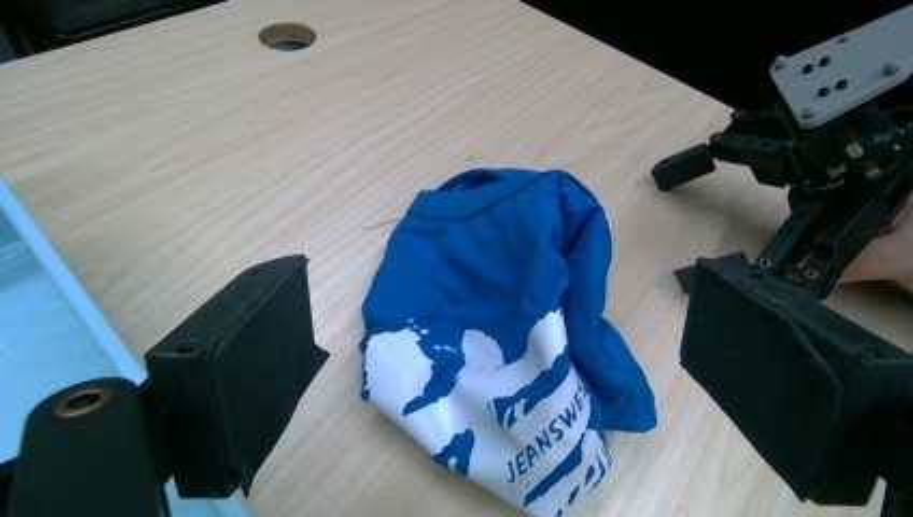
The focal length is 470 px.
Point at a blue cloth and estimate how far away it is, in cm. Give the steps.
Pixel: (504, 378)
Opposite edges: (365, 381), (605, 319)
Size in the image = sqrt((605 - 365)**2 + (381 - 319)**2) = 248 px
Physical size ~ 11.0 cm
Depth = focal length * physical size / size in the image = 470 * 11.0 / 248 = 20.8 cm
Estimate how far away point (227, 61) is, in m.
0.387
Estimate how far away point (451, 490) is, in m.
0.209
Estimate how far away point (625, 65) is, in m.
0.468
